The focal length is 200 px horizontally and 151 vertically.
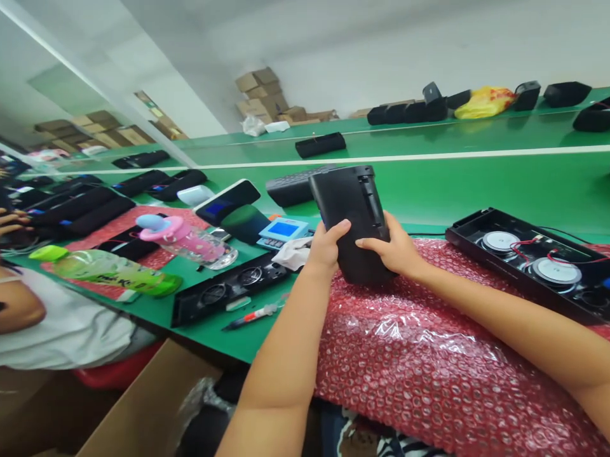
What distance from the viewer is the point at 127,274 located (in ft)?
1.62

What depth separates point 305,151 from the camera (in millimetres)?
955

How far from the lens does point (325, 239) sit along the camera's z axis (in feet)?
0.91

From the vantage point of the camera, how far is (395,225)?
0.918ft

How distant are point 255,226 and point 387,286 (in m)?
0.35

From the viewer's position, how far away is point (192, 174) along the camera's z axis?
1099 millimetres

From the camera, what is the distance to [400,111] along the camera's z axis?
96.4 centimetres

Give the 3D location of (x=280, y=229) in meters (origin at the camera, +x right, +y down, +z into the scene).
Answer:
(-0.053, 0.002, 0.507)

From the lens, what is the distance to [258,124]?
1.61 metres

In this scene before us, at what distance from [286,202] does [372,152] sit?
919 mm

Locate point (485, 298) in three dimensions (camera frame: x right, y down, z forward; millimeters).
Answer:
(200, 105, 180)

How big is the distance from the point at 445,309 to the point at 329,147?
0.95 metres

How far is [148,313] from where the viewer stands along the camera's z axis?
1.757 ft

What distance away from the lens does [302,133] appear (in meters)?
1.52

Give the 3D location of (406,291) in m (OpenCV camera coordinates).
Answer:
(0.164, 0.140, 0.298)

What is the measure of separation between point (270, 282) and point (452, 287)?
1.090ft

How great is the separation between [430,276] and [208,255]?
451mm

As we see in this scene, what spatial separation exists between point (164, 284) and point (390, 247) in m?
0.51
